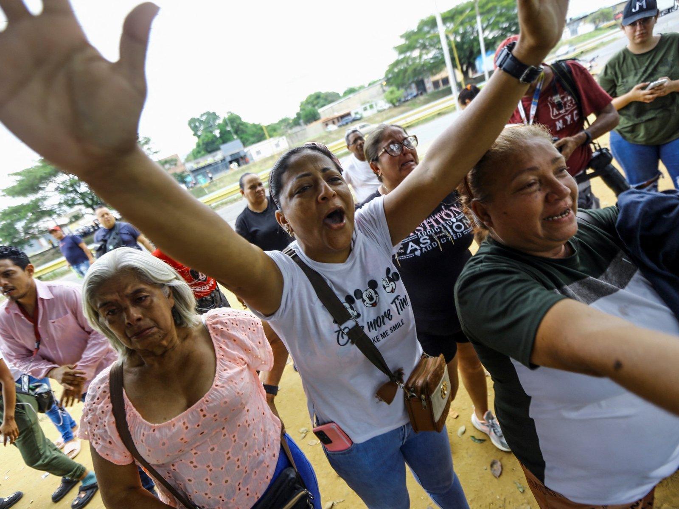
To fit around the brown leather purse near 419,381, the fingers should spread 0.2 m.
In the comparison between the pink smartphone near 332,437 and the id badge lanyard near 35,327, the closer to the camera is the pink smartphone.
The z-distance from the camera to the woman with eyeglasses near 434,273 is 1.5 m.
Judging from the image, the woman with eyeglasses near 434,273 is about 1.3 m long.
